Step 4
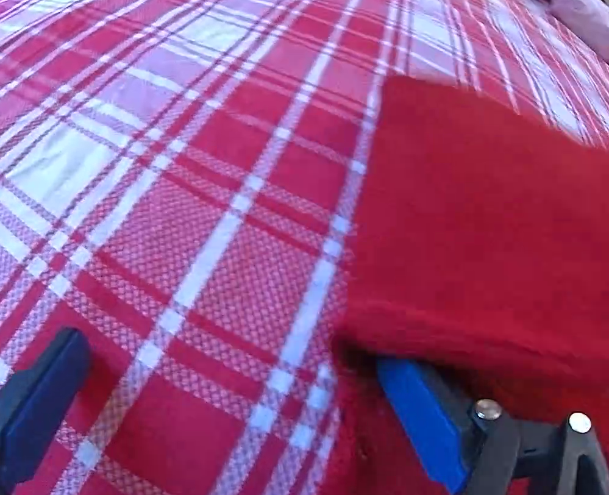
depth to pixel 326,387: 126 mm
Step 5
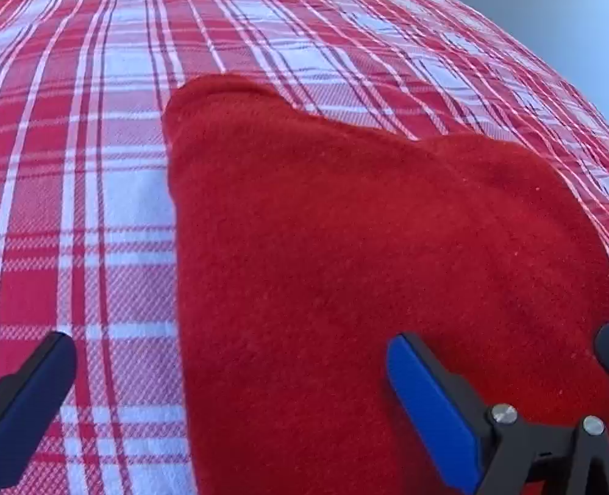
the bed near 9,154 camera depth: 186 mm
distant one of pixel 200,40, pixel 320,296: pixel 200,40
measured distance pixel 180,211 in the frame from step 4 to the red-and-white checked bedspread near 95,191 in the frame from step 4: 42 mm
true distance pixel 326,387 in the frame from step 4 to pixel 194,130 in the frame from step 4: 139 mm
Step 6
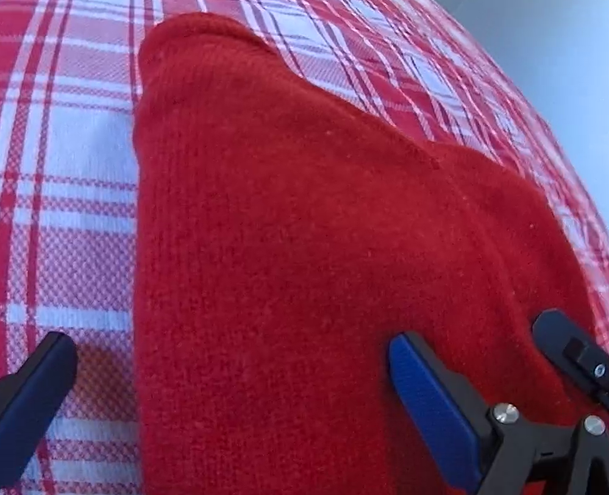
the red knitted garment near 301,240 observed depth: 110 mm
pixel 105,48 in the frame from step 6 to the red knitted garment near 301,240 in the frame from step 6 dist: 169 mm
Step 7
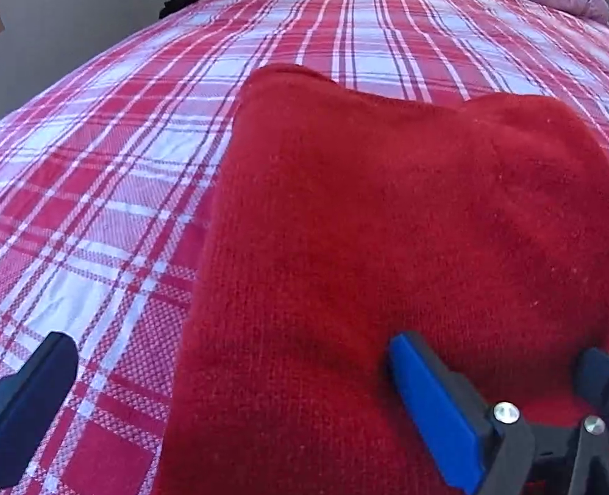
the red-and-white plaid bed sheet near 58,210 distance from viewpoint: 223 mm
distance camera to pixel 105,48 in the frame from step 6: 171 mm
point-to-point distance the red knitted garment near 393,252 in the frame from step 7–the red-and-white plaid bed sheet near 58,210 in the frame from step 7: 225 mm
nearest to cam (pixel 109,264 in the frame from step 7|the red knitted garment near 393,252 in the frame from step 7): the red knitted garment near 393,252 in the frame from step 7
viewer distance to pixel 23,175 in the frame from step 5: 179 mm
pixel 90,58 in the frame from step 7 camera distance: 1290 mm
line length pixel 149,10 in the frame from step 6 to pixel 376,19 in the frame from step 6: 344 mm
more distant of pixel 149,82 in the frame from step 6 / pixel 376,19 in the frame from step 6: pixel 376,19 in the frame from step 6
